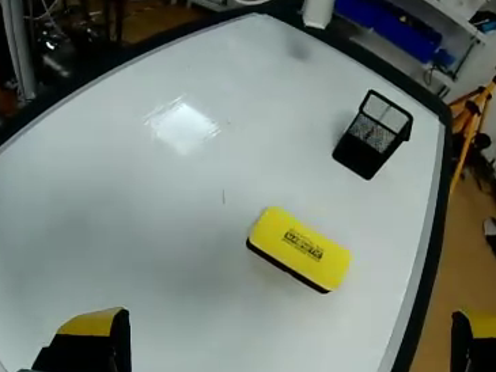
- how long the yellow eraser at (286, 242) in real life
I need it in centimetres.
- 10.9 cm.
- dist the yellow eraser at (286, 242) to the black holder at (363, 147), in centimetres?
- 18.7 cm.
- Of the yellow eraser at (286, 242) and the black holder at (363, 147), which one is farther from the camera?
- The black holder.
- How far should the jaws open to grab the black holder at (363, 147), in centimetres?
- 7.1 cm.
